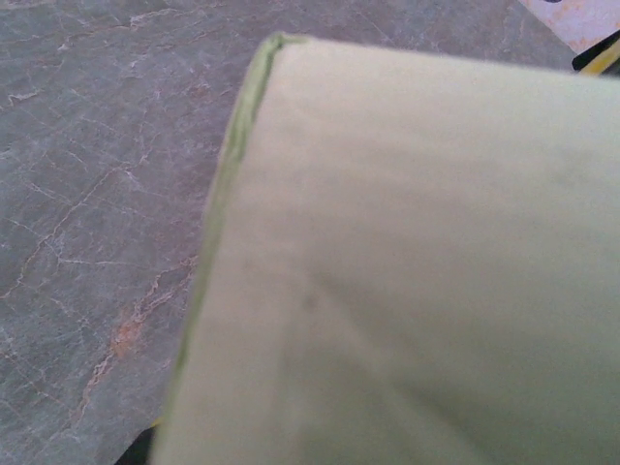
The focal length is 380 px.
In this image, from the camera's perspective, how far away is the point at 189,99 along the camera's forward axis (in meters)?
0.233

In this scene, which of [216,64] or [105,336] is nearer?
[105,336]

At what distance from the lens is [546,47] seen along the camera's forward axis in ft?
1.434

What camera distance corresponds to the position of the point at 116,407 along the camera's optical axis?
0.482 feet

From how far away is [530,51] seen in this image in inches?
16.41

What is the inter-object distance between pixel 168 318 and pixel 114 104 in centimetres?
12.9

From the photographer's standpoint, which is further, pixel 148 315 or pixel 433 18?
pixel 433 18

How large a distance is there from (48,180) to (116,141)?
0.128ft

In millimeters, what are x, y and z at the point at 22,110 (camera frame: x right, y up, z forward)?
(-146, 63, 195)

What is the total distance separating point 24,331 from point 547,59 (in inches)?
20.64

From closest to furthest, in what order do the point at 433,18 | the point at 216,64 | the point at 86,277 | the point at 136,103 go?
1. the point at 86,277
2. the point at 136,103
3. the point at 216,64
4. the point at 433,18

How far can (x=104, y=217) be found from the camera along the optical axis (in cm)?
18.1

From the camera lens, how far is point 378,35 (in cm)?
33.5

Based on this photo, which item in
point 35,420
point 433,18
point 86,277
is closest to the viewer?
point 35,420

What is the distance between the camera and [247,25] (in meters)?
0.285

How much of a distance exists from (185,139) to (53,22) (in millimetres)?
112

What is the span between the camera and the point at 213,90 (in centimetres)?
24.2

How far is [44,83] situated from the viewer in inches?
8.13

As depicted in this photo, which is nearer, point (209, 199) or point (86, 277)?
point (86, 277)

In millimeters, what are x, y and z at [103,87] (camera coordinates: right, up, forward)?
(-116, 84, 217)

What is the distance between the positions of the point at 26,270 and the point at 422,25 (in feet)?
1.254

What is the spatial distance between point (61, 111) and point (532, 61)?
44.5 cm

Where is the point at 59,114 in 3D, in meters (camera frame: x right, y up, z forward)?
(-0.130, 0.063, 0.200)
